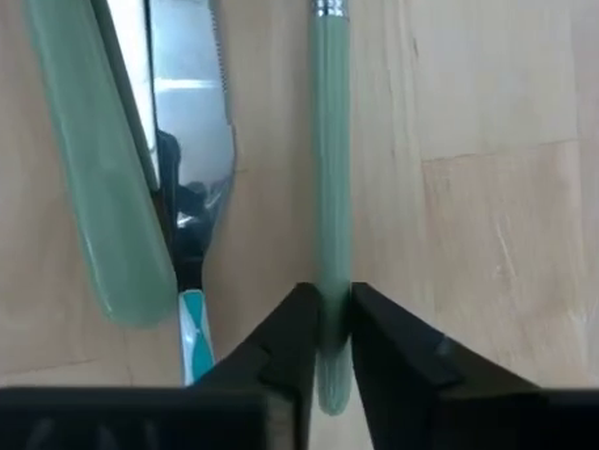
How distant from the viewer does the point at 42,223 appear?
0.097 m

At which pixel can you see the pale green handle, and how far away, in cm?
[329, 238], 9.9 cm

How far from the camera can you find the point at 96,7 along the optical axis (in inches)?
3.22

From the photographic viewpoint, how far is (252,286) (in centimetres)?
10.3

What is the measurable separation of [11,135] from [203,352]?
0.214 feet

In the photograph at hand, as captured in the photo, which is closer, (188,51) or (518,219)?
(188,51)

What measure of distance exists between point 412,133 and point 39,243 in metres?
0.095

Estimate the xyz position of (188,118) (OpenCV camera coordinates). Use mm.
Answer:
(-23, -22, 88)

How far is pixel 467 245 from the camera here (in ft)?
0.377

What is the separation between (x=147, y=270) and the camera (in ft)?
0.296

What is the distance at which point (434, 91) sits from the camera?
10.7cm

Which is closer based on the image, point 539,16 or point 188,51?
point 188,51

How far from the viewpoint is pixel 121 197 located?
87mm

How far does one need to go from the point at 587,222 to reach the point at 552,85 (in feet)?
0.128

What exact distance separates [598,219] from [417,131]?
5.9 centimetres

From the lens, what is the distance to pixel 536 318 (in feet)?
0.399

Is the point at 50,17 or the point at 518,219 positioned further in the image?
the point at 518,219

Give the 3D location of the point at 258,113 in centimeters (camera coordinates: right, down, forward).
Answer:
(-0.9, -2.6, 9.7)
